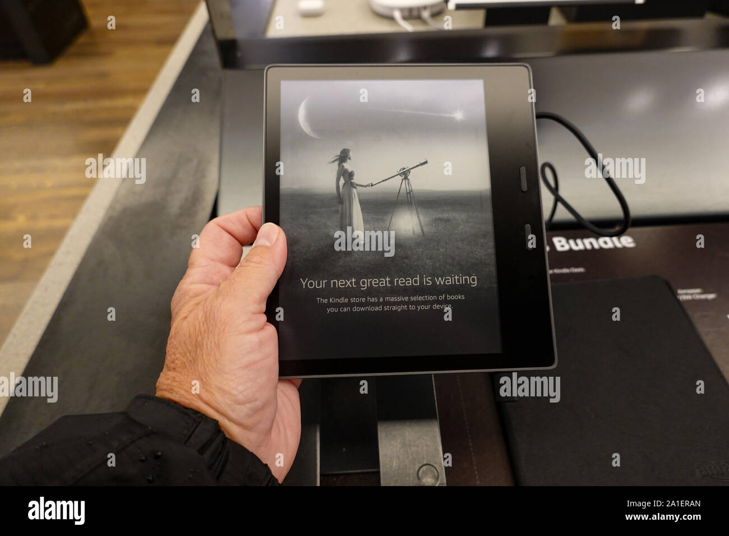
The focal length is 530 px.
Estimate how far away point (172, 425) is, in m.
0.242
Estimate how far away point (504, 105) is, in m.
0.280
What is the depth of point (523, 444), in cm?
27.1
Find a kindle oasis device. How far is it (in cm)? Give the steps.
Location: (405, 220)
Edges: (366, 67), (444, 370)
Size in the image = sqrt((444 - 366)^2 + (370 - 67)^2) = 313 px
Actual size ≈ 16.0 cm
Distance from the camera = focal length * actual size / size in the image = 530 * 16.0 / 313 = 27.1 cm
